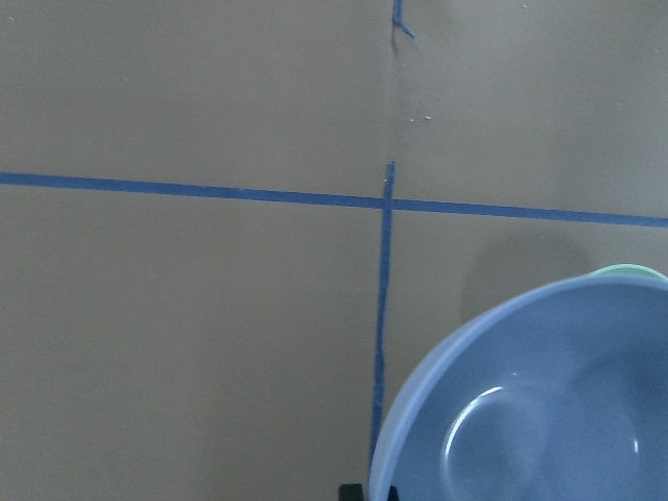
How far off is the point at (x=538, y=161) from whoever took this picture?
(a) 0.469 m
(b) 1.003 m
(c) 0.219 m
a

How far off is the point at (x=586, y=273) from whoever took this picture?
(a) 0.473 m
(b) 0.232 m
a

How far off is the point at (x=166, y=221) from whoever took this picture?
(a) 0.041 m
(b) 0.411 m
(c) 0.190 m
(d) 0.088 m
b

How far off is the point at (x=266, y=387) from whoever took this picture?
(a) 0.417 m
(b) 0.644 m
a

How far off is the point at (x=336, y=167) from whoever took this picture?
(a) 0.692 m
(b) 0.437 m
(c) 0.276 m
b

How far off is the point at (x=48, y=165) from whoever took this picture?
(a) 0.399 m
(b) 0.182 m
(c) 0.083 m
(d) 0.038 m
a

